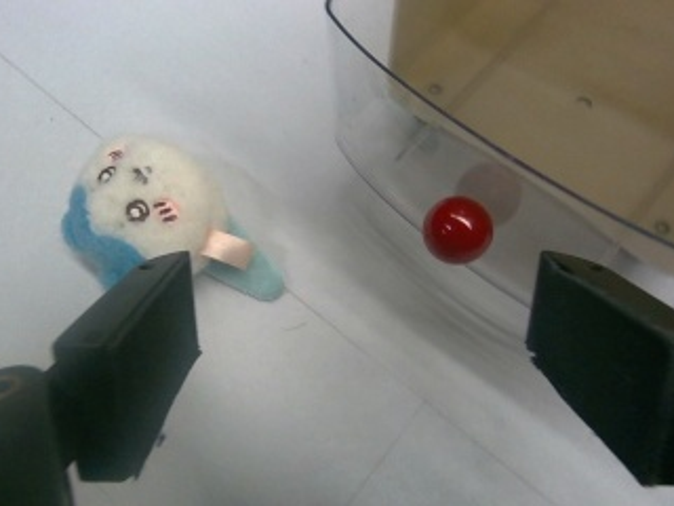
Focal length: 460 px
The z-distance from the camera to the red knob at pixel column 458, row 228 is 11.9 centimeters.
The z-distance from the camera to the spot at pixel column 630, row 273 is 17.0 centimeters.
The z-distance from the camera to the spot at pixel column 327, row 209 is 18.6 centimeters.
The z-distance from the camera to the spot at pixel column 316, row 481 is 14.8 centimeters.
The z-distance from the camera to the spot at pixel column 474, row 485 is 14.6 centimeters.
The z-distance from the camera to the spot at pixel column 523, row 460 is 14.8 centimeters.
